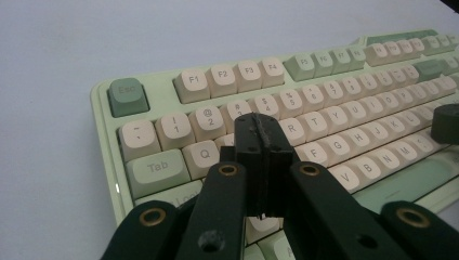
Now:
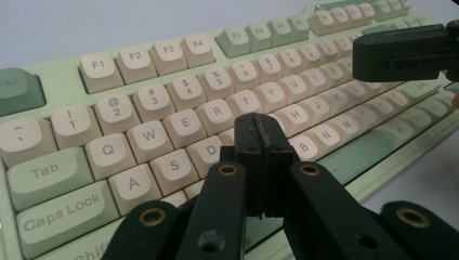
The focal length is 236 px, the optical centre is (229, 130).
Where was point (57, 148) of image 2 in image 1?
[161, 149]
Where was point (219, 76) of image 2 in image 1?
[291, 97]
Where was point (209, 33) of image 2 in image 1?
[281, 57]
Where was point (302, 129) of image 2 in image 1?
[363, 151]
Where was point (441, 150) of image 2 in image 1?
out of view
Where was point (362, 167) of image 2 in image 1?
[421, 192]
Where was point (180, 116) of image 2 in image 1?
hidden
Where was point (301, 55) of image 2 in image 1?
[360, 83]
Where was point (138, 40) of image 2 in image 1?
[206, 58]
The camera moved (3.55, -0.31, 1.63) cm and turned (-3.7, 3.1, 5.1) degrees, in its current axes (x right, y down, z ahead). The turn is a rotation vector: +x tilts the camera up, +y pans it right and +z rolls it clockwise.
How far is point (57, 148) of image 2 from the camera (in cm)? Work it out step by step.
Same point in image 1: (161, 149)
Lens distortion: small
Without the rotation = (161, 149) rotated by (3.7, -3.1, -5.1) degrees = (149, 141)
Shift in x = 149 - 57 = 92 px
Pixels from centre = 149 - 229 = -80 px
Depth = (focal length * move right - pixels from centre * move ahead) / shift = (236 * 3.55 - (-80) * 1.63) / 92 = (837.8 - (-130.4)) / 92 = 968.2 / 92 = 10.5 cm
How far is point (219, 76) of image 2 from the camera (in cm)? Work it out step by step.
Same point in image 1: (291, 97)
Lens distortion: small
Without the rotation = (291, 97) rotated by (3.7, -3.1, -5.1) degrees = (274, 77)
Shift in x = 274 - 219 = 55 px
Pixels from centre = 274 - 229 = 45 px
Depth = (focal length * move right - pixels from centre * move ahead) / shift = (236 * 3.55 - 45 * 1.63) / 55 = (837.8 - 73.35) / 55 = 764.45 / 55 = 13.9 cm
